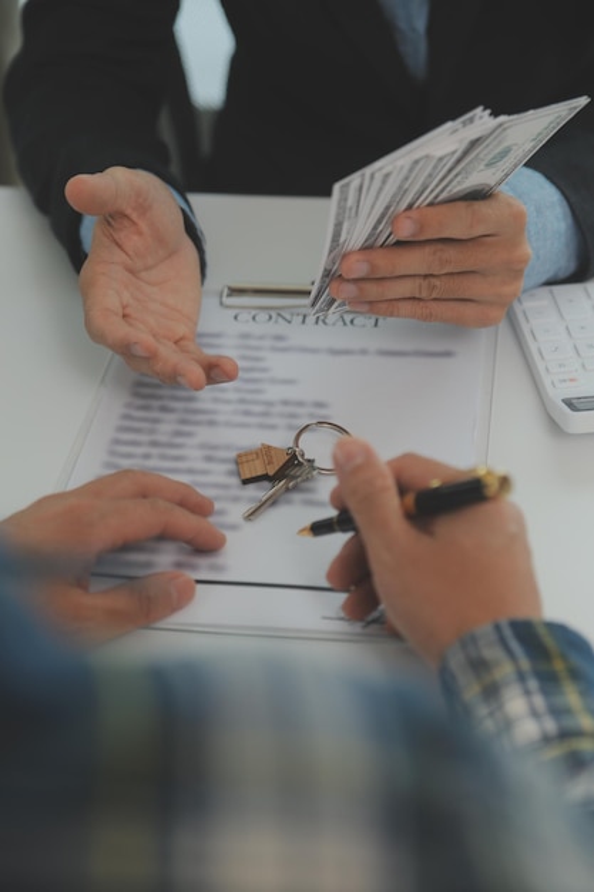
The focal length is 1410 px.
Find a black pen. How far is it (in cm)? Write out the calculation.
Position in the image: (429, 502)
Opposite edges: (298, 533), (509, 479)
Size in pixels = √((509 − 298)² + (533 − 479)²) = 218 px
Real size ≈ 9.4 cm
Distance from the camera = focal length × real size / size in pixels = 1410 × 9.4 / 218 = 60.8 cm
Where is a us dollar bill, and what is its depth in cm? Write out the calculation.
Position in the image: (430, 181)
Opposite edges: (311, 292), (584, 96)
Size in pixels = √((584 − 311)² + (292 − 96)²) = 336 px
Real size ≈ 16.6 cm
Distance from the camera = focal length × real size / size in pixels = 1410 × 16.6 / 336 = 69.7 cm
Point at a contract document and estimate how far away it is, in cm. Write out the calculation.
Position in the image: (271, 411)
Opposite edges: (100, 564), (493, 329)
Size in pixels = √((493 − 100)² + (564 − 329)²) = 458 px
Real size ≈ 24.4 cm
Distance from the camera = focal length × real size / size in pixels = 1410 × 24.4 / 458 = 75.1 cm
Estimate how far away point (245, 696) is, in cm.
49.0
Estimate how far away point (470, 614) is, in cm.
59.0
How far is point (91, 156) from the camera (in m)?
0.857
